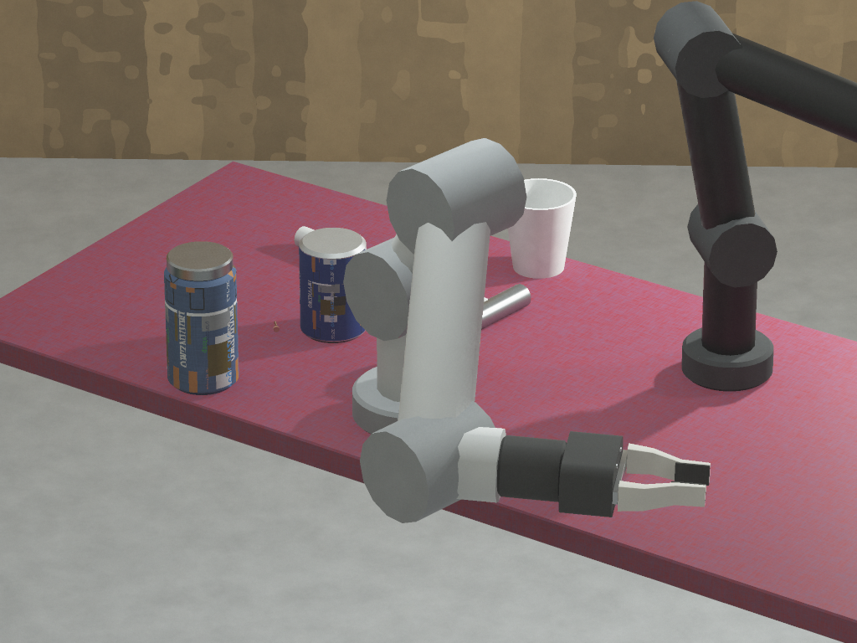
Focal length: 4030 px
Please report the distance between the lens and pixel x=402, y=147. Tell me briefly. It's 6.89m away.
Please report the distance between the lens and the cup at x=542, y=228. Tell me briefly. It's 4.55m away.
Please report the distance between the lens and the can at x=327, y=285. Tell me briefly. It's 4.41m away.
